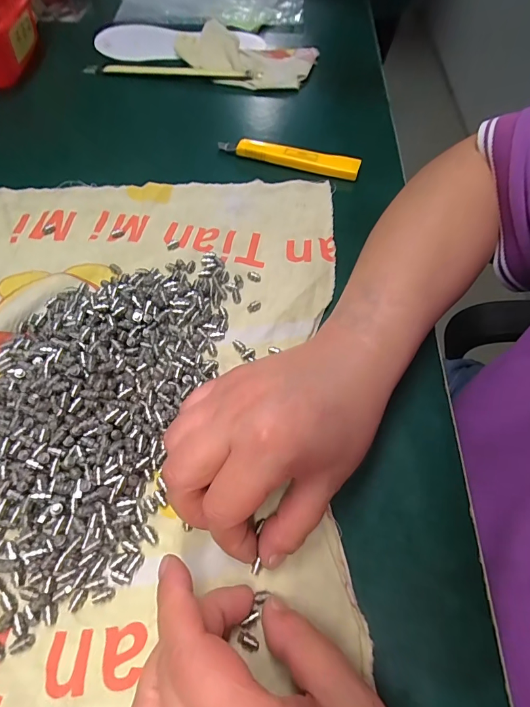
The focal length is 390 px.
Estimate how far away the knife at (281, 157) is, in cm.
35.5
